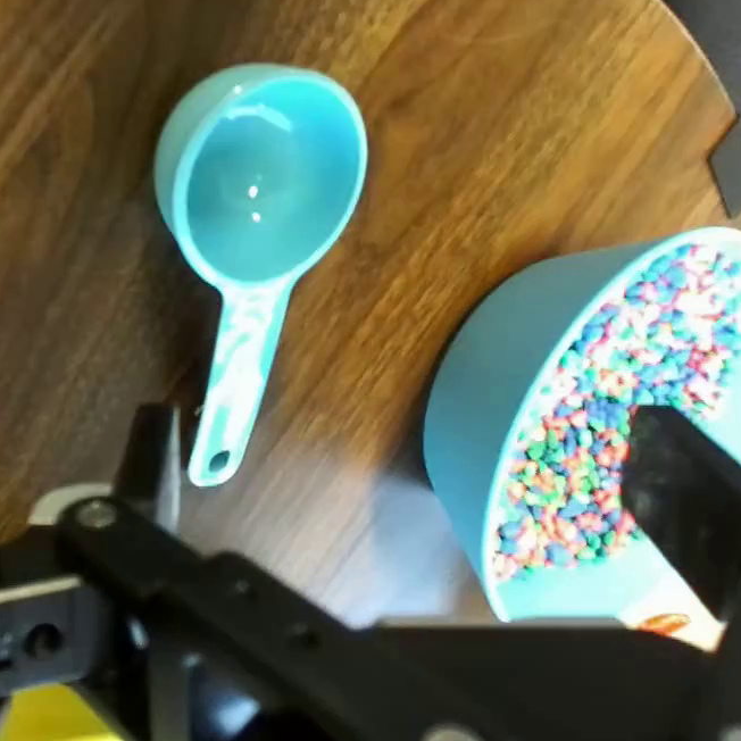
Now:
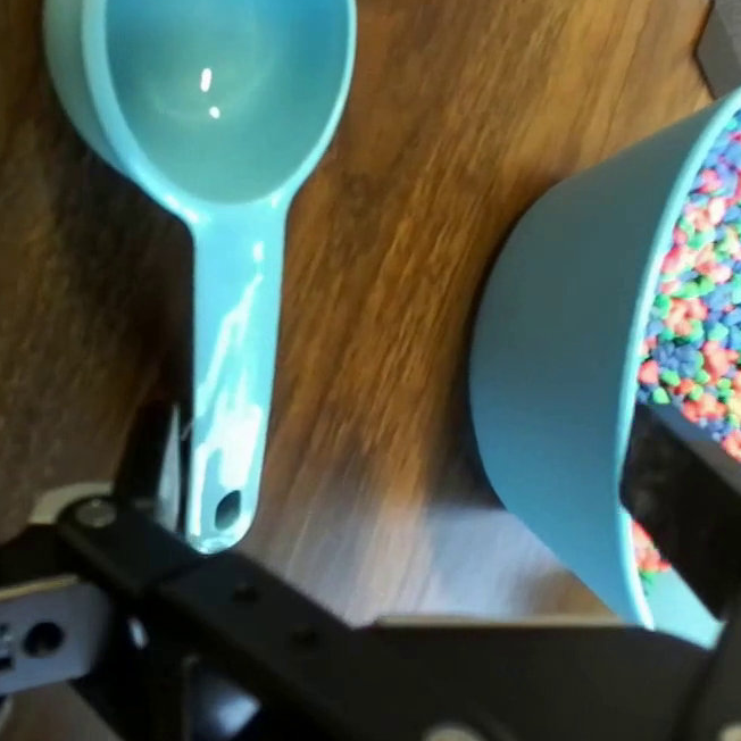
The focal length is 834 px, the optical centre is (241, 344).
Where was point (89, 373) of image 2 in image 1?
[144, 359]
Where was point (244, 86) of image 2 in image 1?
[281, 199]
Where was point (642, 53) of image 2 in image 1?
[653, 158]
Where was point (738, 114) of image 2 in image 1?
[680, 248]
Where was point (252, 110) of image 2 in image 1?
[281, 219]
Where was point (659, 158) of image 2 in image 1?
[592, 279]
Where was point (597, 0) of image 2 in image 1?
[615, 115]
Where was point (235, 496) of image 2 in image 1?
[226, 454]
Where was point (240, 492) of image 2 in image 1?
[230, 452]
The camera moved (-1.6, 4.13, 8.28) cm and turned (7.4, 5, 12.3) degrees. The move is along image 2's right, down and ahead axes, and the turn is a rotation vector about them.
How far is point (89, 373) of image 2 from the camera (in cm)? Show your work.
Same point in image 1: (144, 359)
Lens distortion: small
Without the rotation = (144, 359) rotated by (-7.4, -5, -12.3) degrees = (85, 497)
Parallax in y = 497 − 373 = 124 px
Pixels from centre = 497 − 344 = 153 px
Depth = (focal length × move down − pixels from centre × move ahead) ÷ parallax = (834 × 4.13 − 153 × 8.28) ÷ 124 = (3444.42 − 1266.84) ÷ 124 = 2177.58 ÷ 124 = 17.6 cm
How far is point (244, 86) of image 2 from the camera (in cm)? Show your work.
Same point in image 1: (281, 199)
Lens distortion: small
Without the rotation = (281, 199) rotated by (-7.4, -5, -12.3) degrees = (189, 310)
Parallax in y = 310 − 86 = 224 px
Pixels from centre = 310 − 344 = -34 px
Depth = (focal length × move down − pixels from centre × move ahead) ÷ parallax = (834 × 4.13 − (-34) × 8.28) ÷ 224 = (3444.42 − (-281.52)) ÷ 224 = 3725.94 ÷ 224 = 16.6 cm
